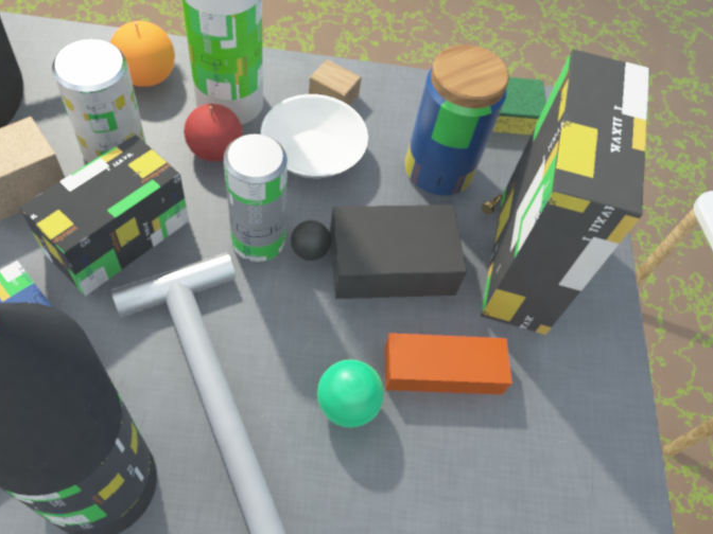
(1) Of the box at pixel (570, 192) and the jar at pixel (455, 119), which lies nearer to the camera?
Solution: The box
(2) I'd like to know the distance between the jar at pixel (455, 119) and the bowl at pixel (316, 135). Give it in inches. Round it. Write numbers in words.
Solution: Seven inches
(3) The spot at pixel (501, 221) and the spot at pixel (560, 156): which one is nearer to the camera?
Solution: The spot at pixel (560, 156)
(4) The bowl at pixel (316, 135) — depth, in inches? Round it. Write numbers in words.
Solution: Thirty inches
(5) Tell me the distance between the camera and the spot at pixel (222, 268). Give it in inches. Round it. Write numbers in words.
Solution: Twenty-five inches
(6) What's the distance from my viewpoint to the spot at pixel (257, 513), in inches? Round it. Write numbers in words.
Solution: Twenty-one inches
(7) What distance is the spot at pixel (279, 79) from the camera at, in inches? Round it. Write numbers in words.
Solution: Thirty-two inches
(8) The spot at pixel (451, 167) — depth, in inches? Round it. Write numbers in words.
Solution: Twenty-seven inches
